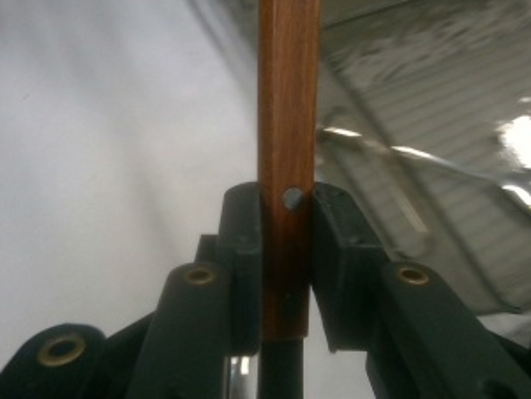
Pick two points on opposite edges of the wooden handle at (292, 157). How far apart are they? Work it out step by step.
Physical size ≈ 1.2 cm
Edge pixels: (259, 157), (312, 158)
Apparent size = √((312 − 259)² + (158 − 157)²) = 53 px
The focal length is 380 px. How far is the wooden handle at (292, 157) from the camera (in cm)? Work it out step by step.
Distance from the camera = focal length × physical size / apparent size = 380 × 1.2 / 53 = 8.6 cm
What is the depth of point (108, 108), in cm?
25.2
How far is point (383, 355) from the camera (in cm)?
6.9
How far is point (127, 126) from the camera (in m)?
0.248
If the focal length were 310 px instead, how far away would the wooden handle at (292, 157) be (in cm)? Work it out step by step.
Distance from the camera = focal length × physical size / apparent size = 310 × 1.2 / 53 = 7.0 cm
